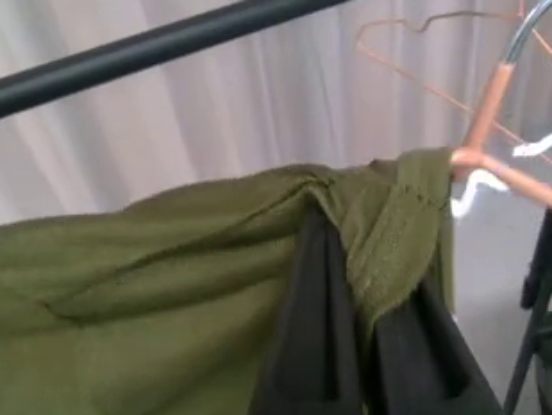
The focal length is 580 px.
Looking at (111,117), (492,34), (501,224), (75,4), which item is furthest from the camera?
(501,224)

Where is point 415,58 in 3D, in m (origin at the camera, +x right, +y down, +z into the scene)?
(0.340, -0.361, 1.409)

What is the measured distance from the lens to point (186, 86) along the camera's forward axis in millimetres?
1184

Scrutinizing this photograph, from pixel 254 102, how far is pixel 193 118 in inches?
5.60

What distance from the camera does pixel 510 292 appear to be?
1538 mm

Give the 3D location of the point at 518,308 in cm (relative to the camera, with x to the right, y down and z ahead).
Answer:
(64.6, 26.9, 149.5)

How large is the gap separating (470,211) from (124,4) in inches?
47.08

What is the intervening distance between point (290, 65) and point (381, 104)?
29.5 cm

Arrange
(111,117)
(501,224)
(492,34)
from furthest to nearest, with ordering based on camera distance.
(501,224), (492,34), (111,117)

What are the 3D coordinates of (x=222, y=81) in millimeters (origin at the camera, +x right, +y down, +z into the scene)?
(-111, -262, 1229)

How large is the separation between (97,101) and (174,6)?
0.767 ft

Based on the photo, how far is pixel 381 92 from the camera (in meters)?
1.409

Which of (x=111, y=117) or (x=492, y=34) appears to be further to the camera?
(x=492, y=34)

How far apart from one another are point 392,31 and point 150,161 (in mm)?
615

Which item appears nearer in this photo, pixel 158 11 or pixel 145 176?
pixel 158 11

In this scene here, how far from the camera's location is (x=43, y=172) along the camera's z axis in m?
1.164

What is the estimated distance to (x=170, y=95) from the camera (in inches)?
46.06

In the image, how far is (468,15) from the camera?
1320 millimetres

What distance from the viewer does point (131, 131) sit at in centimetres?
120.4

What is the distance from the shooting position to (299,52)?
1240 mm

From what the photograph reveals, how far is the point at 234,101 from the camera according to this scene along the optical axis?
1268 mm

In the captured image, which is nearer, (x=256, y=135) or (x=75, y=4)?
(x=75, y=4)

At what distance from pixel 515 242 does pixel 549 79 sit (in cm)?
48.6
